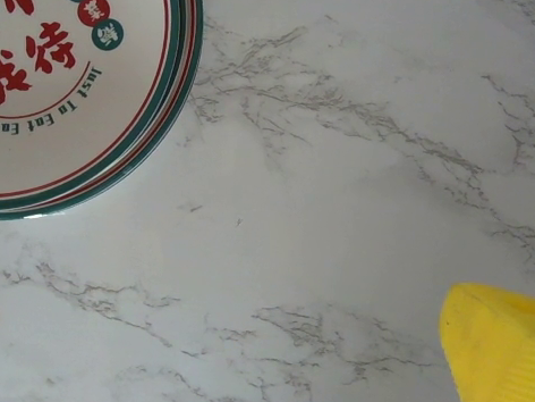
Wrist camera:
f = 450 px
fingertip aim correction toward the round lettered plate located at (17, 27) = Left 10.4 cm and up 2.3 cm.
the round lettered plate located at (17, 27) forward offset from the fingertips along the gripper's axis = 15.9 cm.
